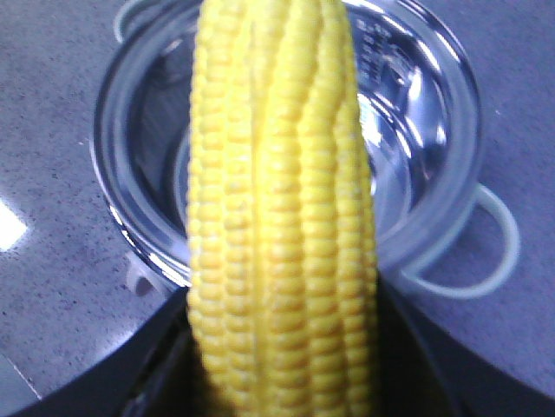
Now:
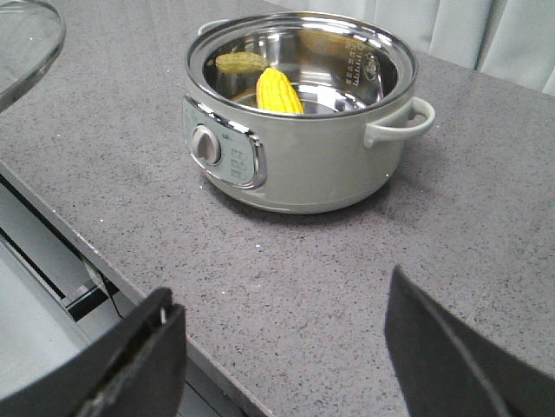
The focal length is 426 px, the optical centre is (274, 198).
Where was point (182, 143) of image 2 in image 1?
hidden
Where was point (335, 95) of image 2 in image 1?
hidden
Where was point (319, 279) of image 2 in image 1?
out of view
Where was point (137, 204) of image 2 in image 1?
[84, 305]
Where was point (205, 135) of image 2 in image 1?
[143, 276]
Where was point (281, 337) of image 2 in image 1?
out of view
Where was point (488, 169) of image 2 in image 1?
out of view
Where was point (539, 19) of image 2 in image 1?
out of view
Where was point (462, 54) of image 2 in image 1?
out of view
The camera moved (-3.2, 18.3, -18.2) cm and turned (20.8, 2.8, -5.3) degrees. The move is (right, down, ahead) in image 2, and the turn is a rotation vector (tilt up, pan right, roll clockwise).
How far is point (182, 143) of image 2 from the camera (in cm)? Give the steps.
Match in image 1: hidden, so can't triangulate
Depth by eye ~ 55.7 cm
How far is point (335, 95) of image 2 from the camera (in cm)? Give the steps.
Match in image 1: hidden, so can't triangulate
Depth by eye ~ 53.7 cm
